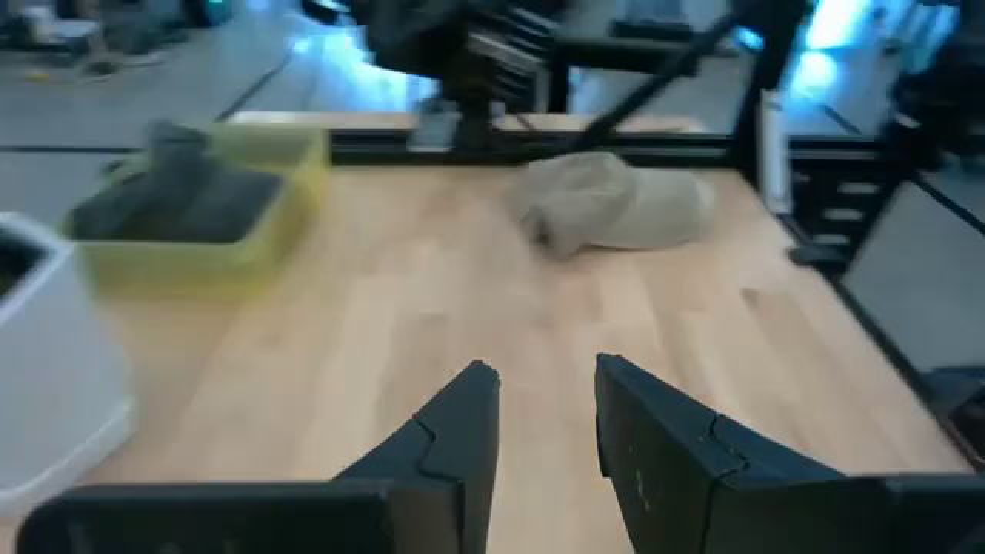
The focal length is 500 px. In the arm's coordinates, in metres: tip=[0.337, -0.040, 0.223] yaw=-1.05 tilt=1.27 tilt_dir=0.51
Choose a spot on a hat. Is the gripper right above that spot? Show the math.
Hat: at (587, 200)
Where the gripper would land: below the picture
Error right in the picture: about 0.087 m
Error up in the picture: about 0.387 m
Picture right, in the arm's axes = (cos(yaw), sin(yaw)) = (cos(-1.05), sin(-1.05)) = (0.498, -0.867)
Picture up, in the arm's axes = (-sin(yaw), cos(yaw)) = (0.867, 0.498)
Move = error right * picture right + error up * picture up = 0.087 * (0.498, -0.867) + 0.387 * (0.867, 0.498) = (0.379, 0.117) m
Goal = tip + move = (0.337, -0.040) + (0.379, 0.117) = (0.716, 0.077) m
Length of the move = sqrt(0.379^2 + 0.117^2) = 0.397 m
Lined up (within 0.02 m)? 0.397 >= 0.02, so no
